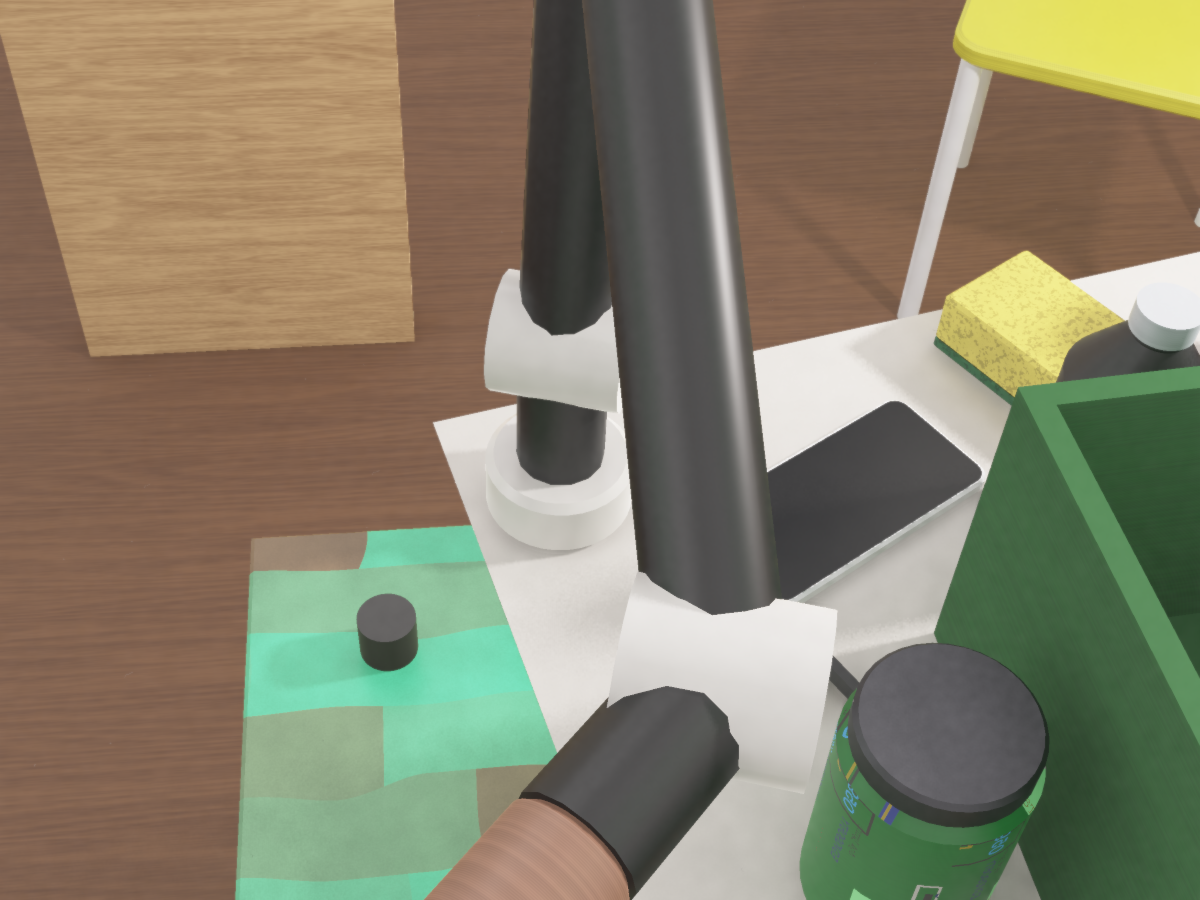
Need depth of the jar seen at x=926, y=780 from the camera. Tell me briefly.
The jar seen at x=926, y=780 sits about 22.1 inches away.
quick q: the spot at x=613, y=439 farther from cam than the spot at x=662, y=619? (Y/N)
Y
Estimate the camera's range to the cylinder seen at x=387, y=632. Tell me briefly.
It's about 28.3 inches away.
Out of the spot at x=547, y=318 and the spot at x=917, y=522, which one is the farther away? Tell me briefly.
The spot at x=917, y=522 is more distant.
